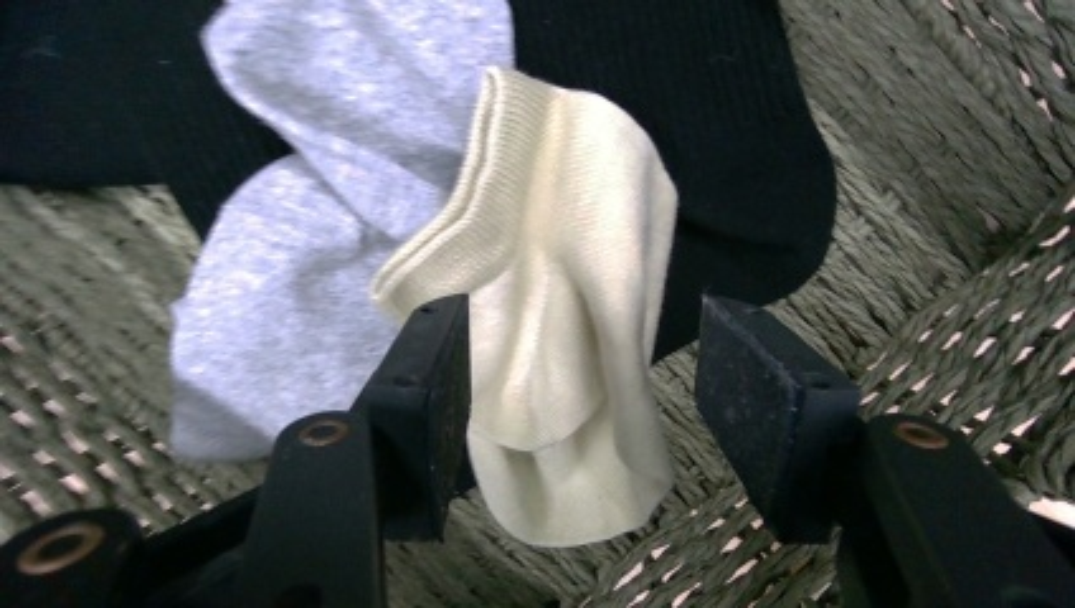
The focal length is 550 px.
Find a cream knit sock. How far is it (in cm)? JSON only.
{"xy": [546, 239], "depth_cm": 13.4}
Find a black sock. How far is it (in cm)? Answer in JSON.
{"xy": [688, 62], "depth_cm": 14.9}
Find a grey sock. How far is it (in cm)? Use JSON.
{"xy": [356, 72], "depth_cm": 13.2}
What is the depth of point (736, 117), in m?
0.15
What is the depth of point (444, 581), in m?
0.18
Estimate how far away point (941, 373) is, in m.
0.14
